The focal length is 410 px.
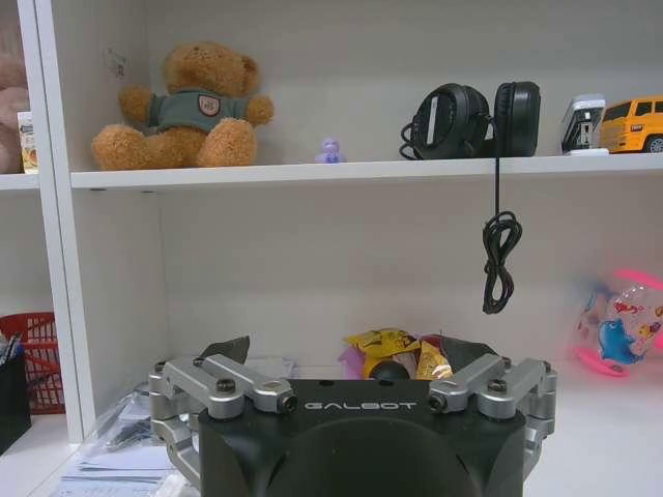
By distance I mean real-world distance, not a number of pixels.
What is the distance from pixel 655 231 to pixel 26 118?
98.2 centimetres

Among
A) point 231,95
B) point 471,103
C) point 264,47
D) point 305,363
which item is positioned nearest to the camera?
point 471,103

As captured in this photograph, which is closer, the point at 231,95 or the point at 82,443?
the point at 82,443

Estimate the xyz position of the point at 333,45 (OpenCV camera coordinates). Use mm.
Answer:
(12, -352, 682)

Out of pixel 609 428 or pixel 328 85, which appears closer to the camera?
pixel 609 428

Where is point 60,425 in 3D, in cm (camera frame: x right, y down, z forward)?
(-37.6, 24.5, 57.0)

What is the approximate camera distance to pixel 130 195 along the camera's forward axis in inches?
24.43

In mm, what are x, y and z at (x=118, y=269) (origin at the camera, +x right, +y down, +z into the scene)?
(-301, 25, 585)

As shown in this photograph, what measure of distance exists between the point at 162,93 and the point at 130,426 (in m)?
0.52

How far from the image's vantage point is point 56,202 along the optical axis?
48.4 cm

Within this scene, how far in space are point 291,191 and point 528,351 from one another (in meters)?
0.52

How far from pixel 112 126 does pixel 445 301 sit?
0.59m

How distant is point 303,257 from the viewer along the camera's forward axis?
2.387 feet

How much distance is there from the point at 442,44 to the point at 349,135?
0.711 feet

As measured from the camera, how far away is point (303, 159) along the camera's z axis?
70.9 centimetres

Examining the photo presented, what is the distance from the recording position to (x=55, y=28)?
1.521 feet

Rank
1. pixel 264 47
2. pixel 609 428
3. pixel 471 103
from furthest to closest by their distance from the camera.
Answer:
pixel 264 47, pixel 609 428, pixel 471 103

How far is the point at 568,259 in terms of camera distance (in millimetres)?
713

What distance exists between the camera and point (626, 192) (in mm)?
695

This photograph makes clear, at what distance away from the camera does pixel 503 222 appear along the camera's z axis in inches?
16.81

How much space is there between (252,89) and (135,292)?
0.38 meters

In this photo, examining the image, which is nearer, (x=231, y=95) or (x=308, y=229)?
(x=231, y=95)

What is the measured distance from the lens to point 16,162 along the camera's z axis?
0.60m
